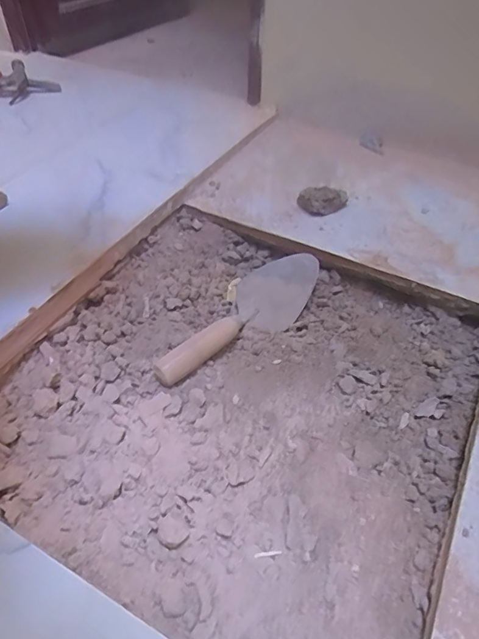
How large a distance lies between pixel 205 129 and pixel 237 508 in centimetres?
78.0

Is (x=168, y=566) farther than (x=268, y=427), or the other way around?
(x=268, y=427)

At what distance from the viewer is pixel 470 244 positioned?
2.240 feet

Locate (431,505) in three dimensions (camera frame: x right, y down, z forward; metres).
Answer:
(0.192, 0.186, 0.461)

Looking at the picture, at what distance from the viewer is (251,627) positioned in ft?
1.28

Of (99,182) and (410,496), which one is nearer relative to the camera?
(410,496)

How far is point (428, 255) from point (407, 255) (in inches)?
1.20

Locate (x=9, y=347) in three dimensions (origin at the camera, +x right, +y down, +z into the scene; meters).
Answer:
(-0.263, 0.032, 0.526)

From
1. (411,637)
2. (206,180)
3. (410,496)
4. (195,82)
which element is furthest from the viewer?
(195,82)

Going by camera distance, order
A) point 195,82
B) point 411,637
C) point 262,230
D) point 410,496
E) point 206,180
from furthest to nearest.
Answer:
point 195,82 → point 206,180 → point 262,230 → point 410,496 → point 411,637

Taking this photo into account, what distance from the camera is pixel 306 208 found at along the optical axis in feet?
2.42

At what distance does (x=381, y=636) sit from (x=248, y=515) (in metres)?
0.15

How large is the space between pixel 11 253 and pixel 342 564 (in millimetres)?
559

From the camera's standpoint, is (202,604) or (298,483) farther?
(298,483)

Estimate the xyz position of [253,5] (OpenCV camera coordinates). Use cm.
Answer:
(2.7, -58.6, 86.0)

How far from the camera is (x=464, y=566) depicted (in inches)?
15.26

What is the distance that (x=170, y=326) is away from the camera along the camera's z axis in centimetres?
62.0

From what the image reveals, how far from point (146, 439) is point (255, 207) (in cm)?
43.8

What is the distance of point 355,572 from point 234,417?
191 millimetres

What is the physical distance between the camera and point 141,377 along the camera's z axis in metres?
0.55

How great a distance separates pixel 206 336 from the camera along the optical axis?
21.58 inches

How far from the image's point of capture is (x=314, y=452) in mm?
502

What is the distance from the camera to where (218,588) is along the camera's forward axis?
41.0 cm
